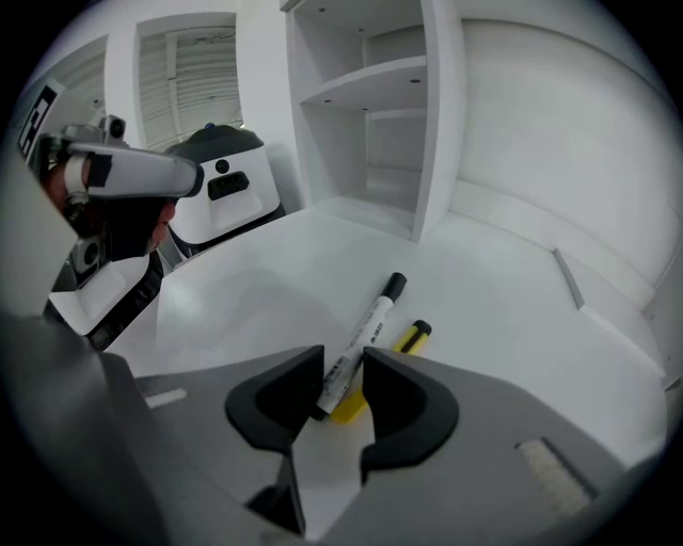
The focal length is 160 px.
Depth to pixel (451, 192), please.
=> That's 12 in.
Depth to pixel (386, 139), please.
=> That's 15 in.
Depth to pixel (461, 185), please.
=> That's 12 in.
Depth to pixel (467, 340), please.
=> That's 5 in.
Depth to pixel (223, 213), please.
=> That's 21 in.
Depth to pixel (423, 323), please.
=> That's 5 in.
